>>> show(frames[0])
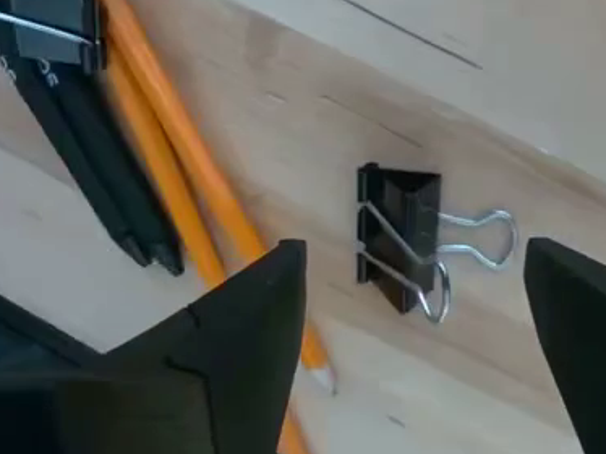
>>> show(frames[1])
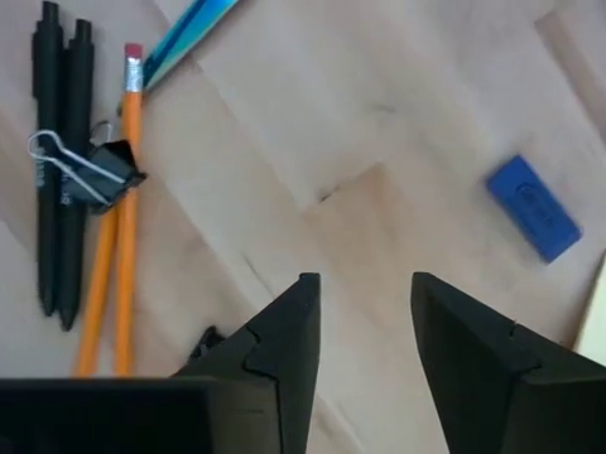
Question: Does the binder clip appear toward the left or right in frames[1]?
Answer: left

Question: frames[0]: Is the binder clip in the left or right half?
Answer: right

